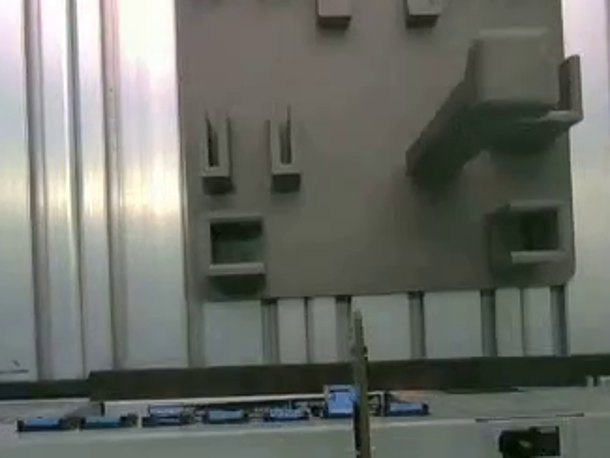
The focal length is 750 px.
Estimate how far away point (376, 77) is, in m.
0.395
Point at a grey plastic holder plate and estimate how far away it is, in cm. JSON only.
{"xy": [336, 8], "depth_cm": 38.5}
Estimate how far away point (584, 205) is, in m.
0.409
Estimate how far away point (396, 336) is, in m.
0.401
